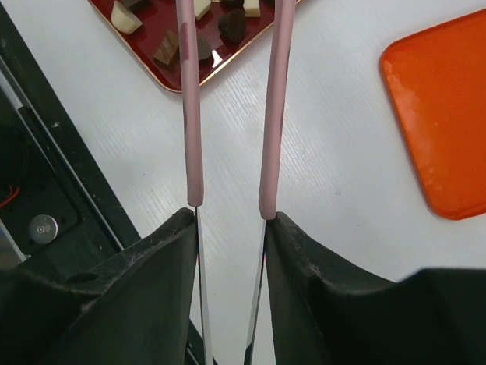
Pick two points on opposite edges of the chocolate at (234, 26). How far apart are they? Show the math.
Physical span ≈ 2.7 cm
Edge pixels: (219, 26), (245, 26)
Apparent span = 245 - 219 = 26 px
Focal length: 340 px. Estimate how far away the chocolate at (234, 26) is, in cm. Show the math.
Distance from the camera = focal length · physical span / apparent span = 340 · 2.7 / 26 = 35.3 cm
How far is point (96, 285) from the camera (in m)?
0.063
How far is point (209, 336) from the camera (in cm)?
33.6
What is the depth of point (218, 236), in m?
0.339
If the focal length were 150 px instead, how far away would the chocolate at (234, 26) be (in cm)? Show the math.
Distance from the camera = focal length · physical span / apparent span = 150 · 2.7 / 26 = 15.6 cm
